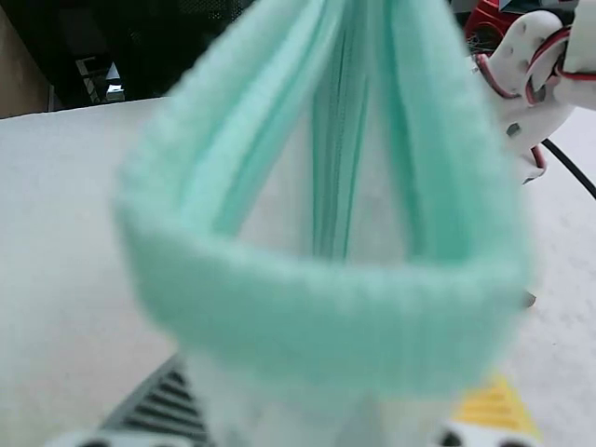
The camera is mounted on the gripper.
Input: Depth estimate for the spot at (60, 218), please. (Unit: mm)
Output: Approximately 323 millimeters.
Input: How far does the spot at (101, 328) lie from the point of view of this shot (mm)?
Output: Approximately 260 millimeters.
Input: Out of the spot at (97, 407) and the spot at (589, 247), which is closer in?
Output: The spot at (97, 407).
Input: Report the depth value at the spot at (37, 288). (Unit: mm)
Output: Approximately 280 millimeters.
